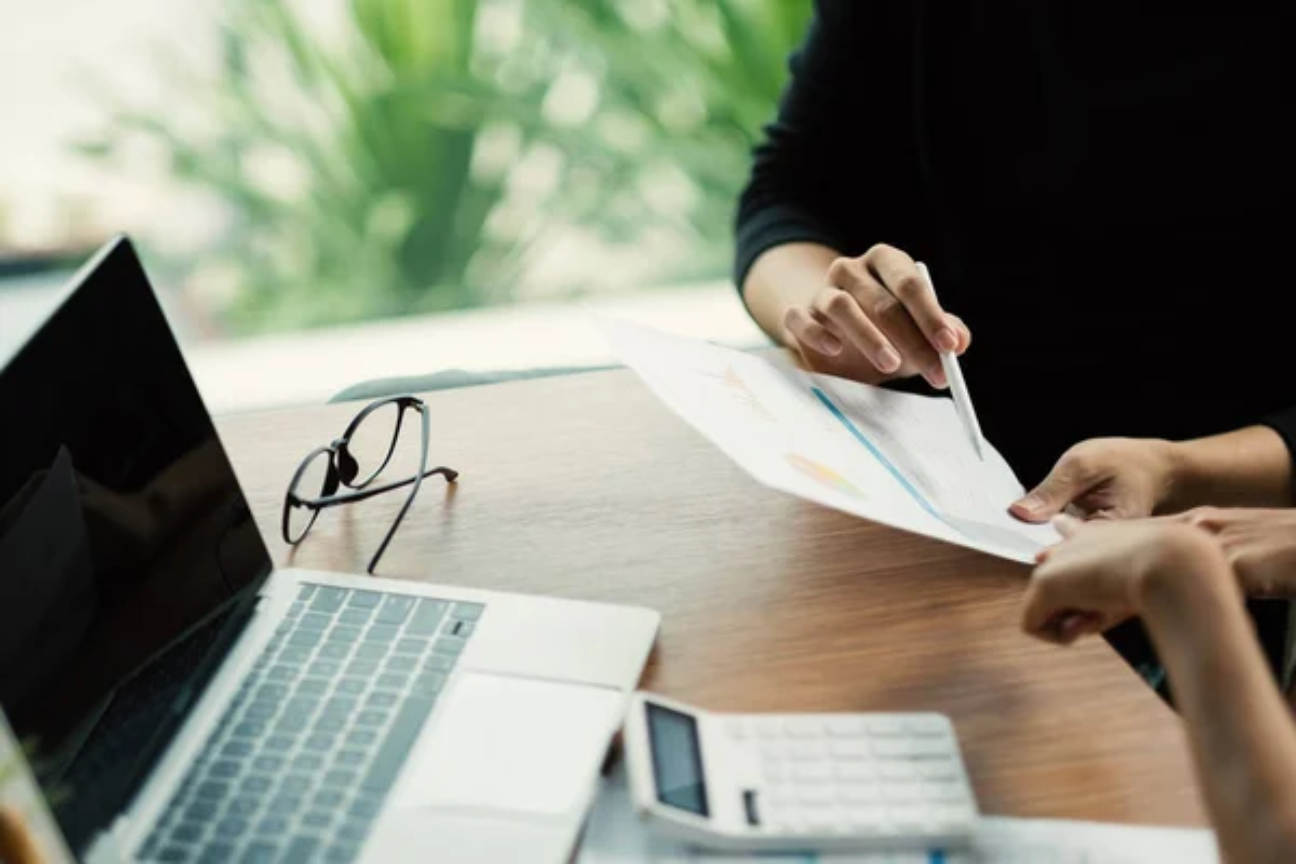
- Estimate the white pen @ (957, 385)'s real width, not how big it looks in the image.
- About 9mm.
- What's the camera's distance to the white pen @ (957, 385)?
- About 1146mm.
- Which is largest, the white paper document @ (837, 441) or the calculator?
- The white paper document.
